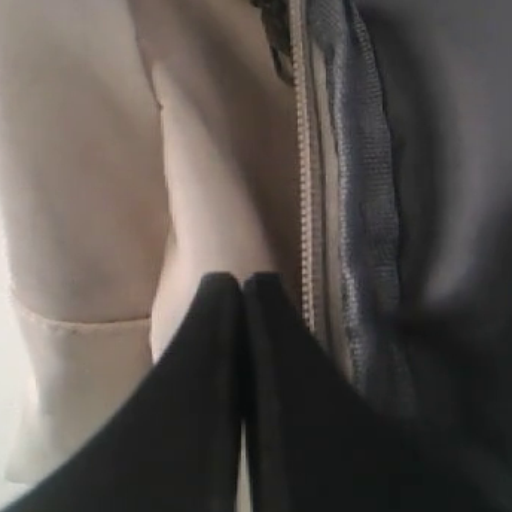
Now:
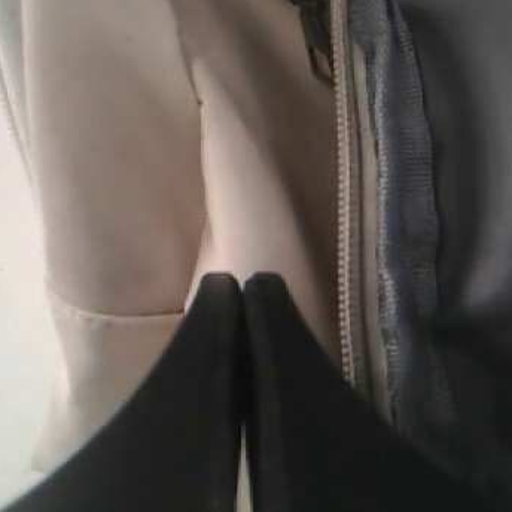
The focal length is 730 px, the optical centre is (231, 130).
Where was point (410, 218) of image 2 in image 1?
[371, 217]
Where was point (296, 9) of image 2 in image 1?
[258, 11]
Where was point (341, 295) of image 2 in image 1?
[305, 295]
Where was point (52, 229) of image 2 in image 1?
[15, 238]
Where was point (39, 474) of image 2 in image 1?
[15, 483]
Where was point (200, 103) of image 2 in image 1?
[160, 108]
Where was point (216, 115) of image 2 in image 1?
[177, 119]
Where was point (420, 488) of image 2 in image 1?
on the gripper
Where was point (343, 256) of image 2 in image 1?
[305, 257]
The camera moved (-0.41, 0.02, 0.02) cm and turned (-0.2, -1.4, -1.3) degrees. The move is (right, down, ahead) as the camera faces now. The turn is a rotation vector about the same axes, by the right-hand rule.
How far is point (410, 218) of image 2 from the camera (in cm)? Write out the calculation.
In image 1: (371, 217)
Lens distortion: small
Corrected for the turn = (371, 217) rotated by (0.2, 1.4, 1.3) degrees = (388, 218)
Shift in x = 388 − 410 = -22 px
Pixels from centre = 388 − 231 = 157 px
Depth = (focal length × move right − pixels from centre × move ahead) ÷ shift = (730 × (-0.41) − 157 × 0.02) ÷ (-22) = (-299.3 − 3.14) ÷ (-22) = -302.44 ÷ (-22) = 13.7 cm
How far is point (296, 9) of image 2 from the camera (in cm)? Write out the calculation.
In image 1: (258, 11)
Lens distortion: small
Corrected for the turn = (258, 11) rotated by (0.2, 1.4, 1.3) degrees = (279, 9)
Shift in x = 279 − 296 = -17 px
Pixels from centre = 279 − 231 = 48 px
Depth = (focal length × move right − pixels from centre × move ahead) ÷ shift = (730 × (-0.41) − 48 × 0.02) ÷ (-17) = (-299.3 − 0.96) ÷ (-17) = -300.26 ÷ (-17) = 17.7 cm
